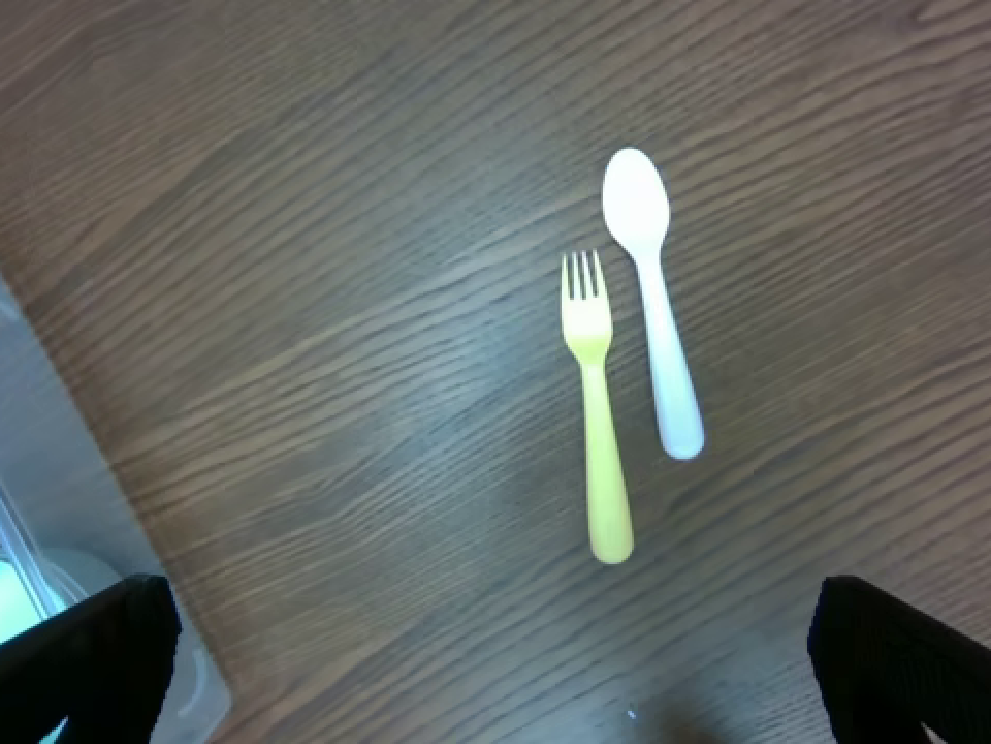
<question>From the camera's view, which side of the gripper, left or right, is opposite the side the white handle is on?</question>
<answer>left</answer>
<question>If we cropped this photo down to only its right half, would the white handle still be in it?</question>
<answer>yes</answer>
